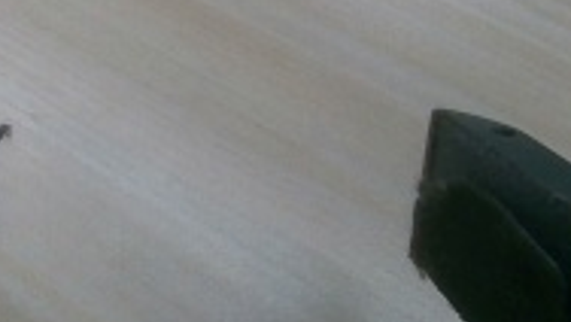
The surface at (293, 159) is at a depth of 15.1cm.
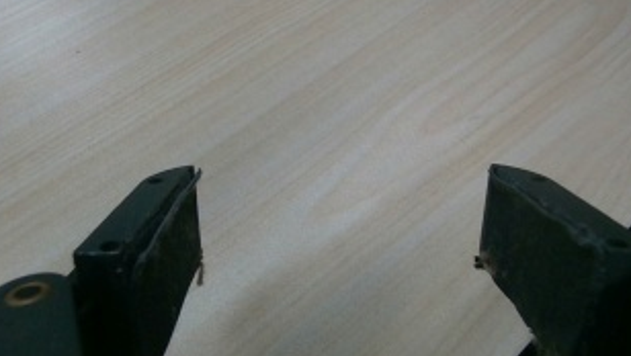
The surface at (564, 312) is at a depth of 7.4cm.
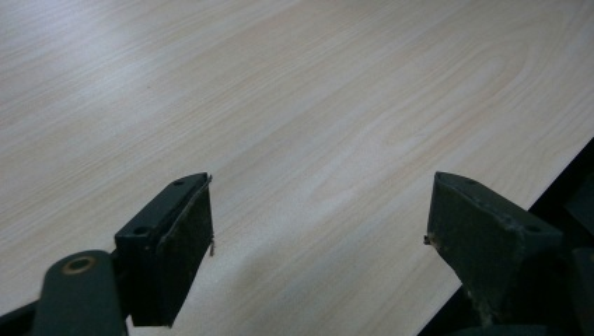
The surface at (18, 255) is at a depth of 13.3cm.
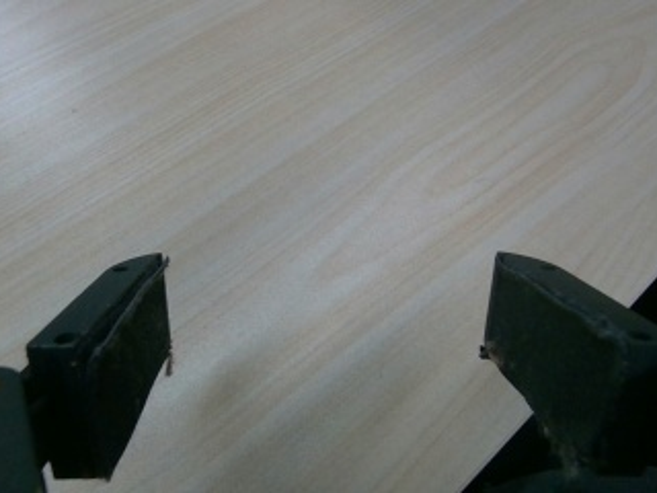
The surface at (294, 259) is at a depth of 14.4cm.
